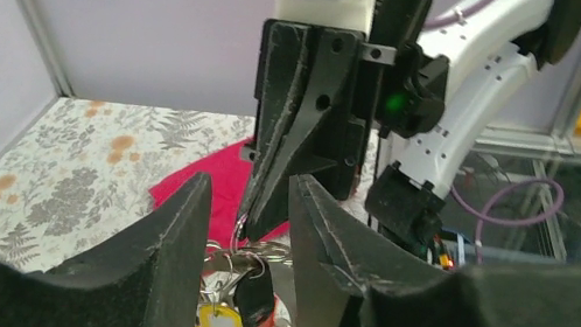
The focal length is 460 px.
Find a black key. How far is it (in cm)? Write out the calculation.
Location: (253, 292)
Endpoints: (233, 298), (273, 293)
Size in the image = √((273 − 233)² + (298 − 293)²) = 40 px
Physical size ≈ 2.0 cm
Depth = focal length × physical size / size in the image = 460 × 2.0 / 40 = 23.0 cm
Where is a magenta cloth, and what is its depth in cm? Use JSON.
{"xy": [228, 169], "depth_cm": 76.5}
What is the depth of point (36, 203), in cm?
77.5
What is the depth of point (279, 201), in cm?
22.4
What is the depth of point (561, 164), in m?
0.751
